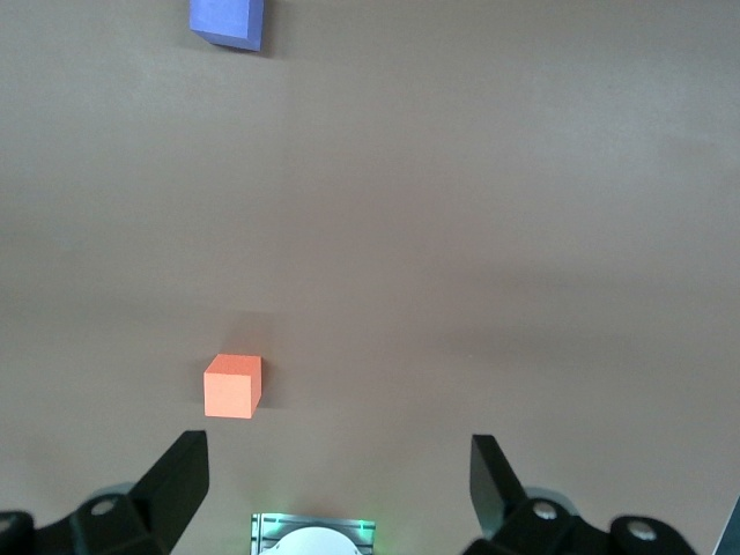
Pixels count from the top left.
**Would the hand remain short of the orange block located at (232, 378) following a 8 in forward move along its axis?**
yep

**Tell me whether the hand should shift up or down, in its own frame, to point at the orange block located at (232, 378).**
down

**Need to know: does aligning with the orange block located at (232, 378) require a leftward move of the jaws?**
yep

